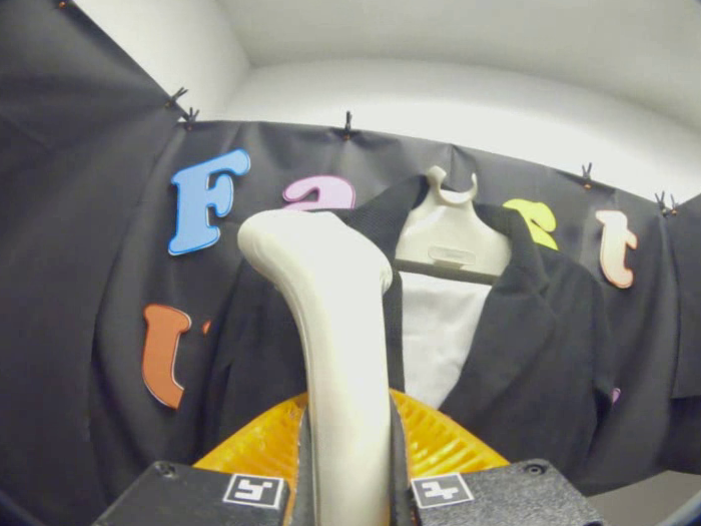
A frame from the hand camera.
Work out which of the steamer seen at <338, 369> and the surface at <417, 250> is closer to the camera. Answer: The steamer seen at <338, 369>.
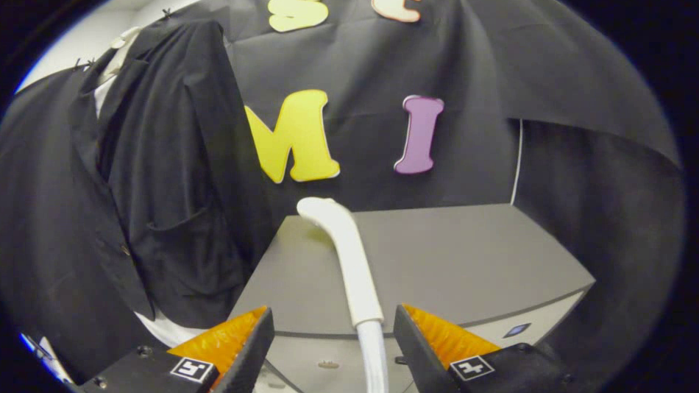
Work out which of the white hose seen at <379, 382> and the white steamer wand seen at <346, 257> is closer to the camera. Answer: The white hose.
